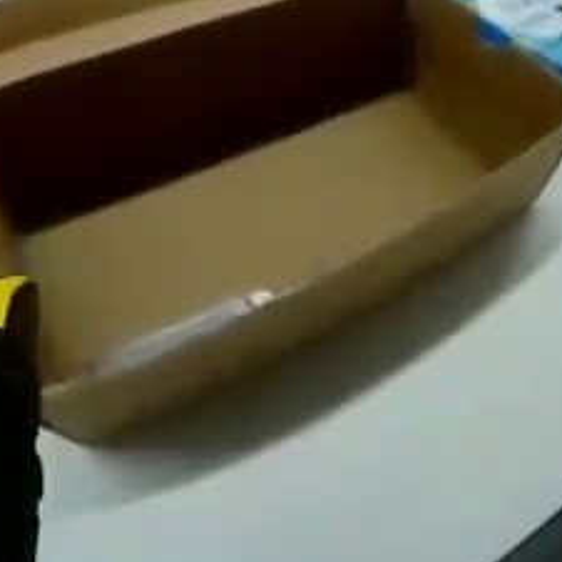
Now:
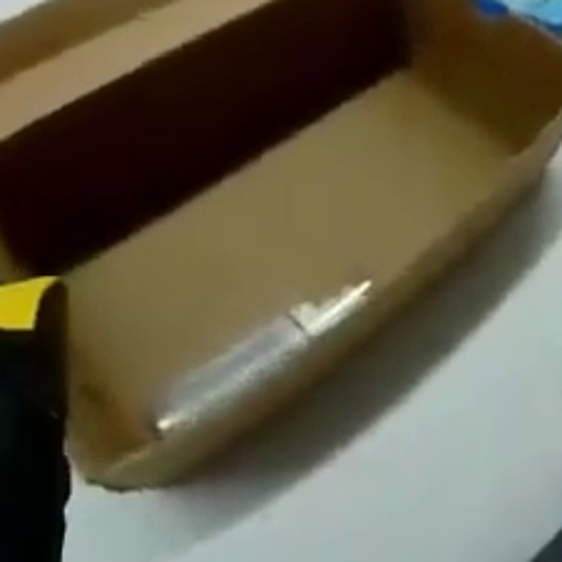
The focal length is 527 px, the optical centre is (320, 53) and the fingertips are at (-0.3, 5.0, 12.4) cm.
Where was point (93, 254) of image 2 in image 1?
[76, 216]
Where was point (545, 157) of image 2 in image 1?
[531, 192]
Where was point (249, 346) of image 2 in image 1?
[202, 318]
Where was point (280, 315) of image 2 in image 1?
[238, 297]
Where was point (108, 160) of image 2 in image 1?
[104, 126]
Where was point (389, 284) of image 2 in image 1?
[336, 273]
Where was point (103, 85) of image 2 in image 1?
[108, 52]
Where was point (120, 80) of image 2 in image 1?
[126, 50]
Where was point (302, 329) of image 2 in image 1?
[250, 306]
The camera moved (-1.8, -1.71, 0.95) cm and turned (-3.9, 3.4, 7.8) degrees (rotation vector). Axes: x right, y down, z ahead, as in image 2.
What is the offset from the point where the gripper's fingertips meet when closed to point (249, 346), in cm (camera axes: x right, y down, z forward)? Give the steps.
In image 1: (202, 318)
Lens distortion: too large to triangulate
Estimated depth ≈ 20.2 cm
Right of the camera ≈ -3.0 cm
Down from the camera ≈ 12.8 cm
Offset = (right, down, depth) - fingertips = (-3.0, 12.8, 20.2) - (-0.3, 5.0, 12.4) = (-2.7, 7.8, 7.8) cm
Would closing now pinch that exact spot? no
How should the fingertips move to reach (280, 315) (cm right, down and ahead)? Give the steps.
In image 1: (238, 297)
Lens distortion: large, but it has little effect on this depth
Without the rotation = (238, 297) rotated by (3.9, -3.4, -7.8) degrees = (240, 267)
Disparity in y = 267 - 315 = -48 px
Pixels from centre = 267 - 53 = 214 px
Depth = (focal length × move down - pixels from centre × move ahead) / disparity = (527 × (-1.71) - 214 × 0.95) / (-48) = (-901.17 - 203.3) / (-48) = -1104.47 / (-48) = 23.0 cm
Right of the camera ≈ -1.9 cm
Down from the camera ≈ 12.6 cm
Offset = (right, down, depth) - fingertips = (-1.9, 12.6, 23.0) - (-0.3, 5.0, 12.4) = (-1.6, 7.6, 10.6) cm
Would closing now pinch that exact spot? no
